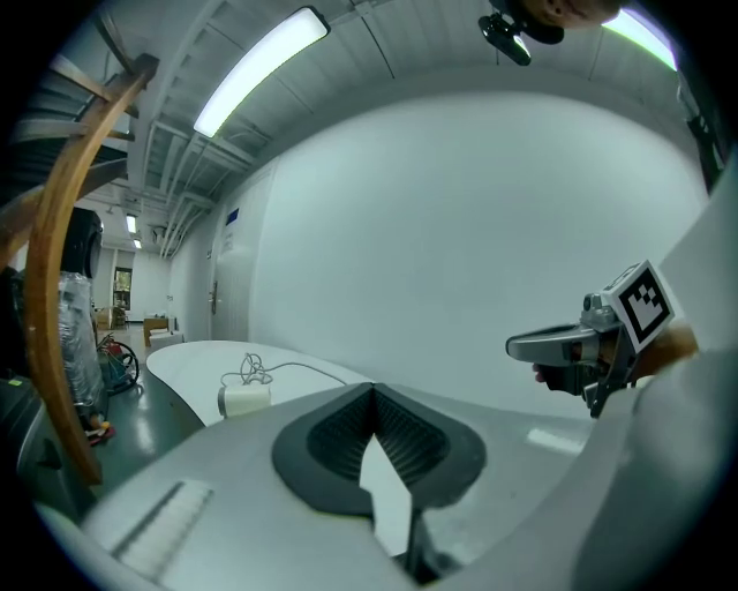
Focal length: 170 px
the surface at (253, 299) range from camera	1.00m.
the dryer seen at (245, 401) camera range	0.28m.
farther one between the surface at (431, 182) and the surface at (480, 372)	The surface at (431, 182).
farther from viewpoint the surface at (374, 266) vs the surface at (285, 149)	The surface at (285, 149).
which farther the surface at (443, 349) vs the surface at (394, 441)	The surface at (443, 349).
